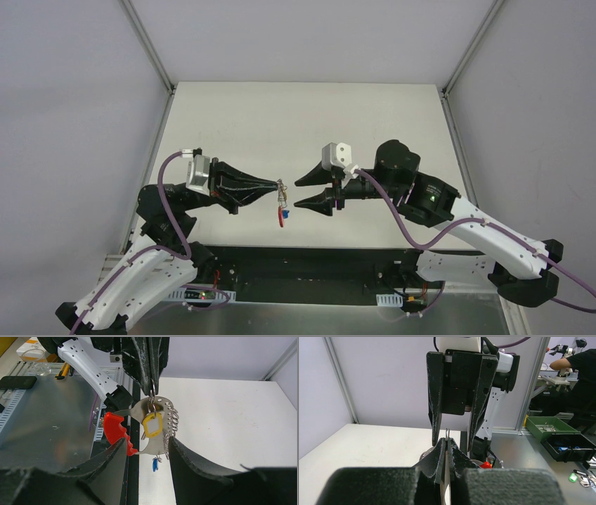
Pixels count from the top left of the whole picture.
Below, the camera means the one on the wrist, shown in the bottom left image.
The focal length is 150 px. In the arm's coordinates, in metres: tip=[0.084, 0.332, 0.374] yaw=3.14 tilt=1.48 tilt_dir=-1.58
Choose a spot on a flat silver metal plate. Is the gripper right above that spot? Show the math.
Flat silver metal plate: at (159, 442)
Where the gripper would land: (142, 496)
Gap right in the image ≈ 0.014 m
Gap up in the image ≈ 0.009 m
Image right, in the arm's axes = (cos(yaw), sin(yaw)) = (cos(3.14), sin(3.14)) = (-1.000, 0.002)
Image up, in the arm's axes = (-sin(yaw), cos(yaw)) = (-0.002, -1.000)
Move = gap right * image right + gap up * image up = 0.014 * (-1.000, 0.002) + 0.009 * (-0.002, -1.000) = (-0.014, -0.009) m
New position = tip + move = (0.084, 0.332) + (-0.014, -0.009) = (0.070, 0.323) m
Length of the move = sqrt((-0.014)^2 + (-0.009)^2) = 0.017 m
Lined up (within 0.02 m)? 0.017 < 0.02, so yes
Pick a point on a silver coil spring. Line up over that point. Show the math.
Silver coil spring: at (172, 421)
Where the gripper would land: (142, 496)
Gap right in the image ≈ 0.027 m
Gap up in the image ≈ 0.023 m
Image right, in the arm's axes = (cos(yaw), sin(yaw)) = (cos(3.14), sin(3.14)) = (-1.000, 0.002)
Image up, in the arm's axes = (-sin(yaw), cos(yaw)) = (-0.002, -1.000)
Move = gap right * image right + gap up * image up = 0.027 * (-1.000, 0.002) + 0.023 * (-0.002, -1.000) = (-0.027, -0.023) m
New position = tip + move = (0.084, 0.332) + (-0.027, -0.023) = (0.057, 0.309) m
Length of the move = sqrt((-0.027)^2 + (-0.023)^2) = 0.035 m
Lined up before moving (within 0.02 m)? 0.035 >= 0.02, so no
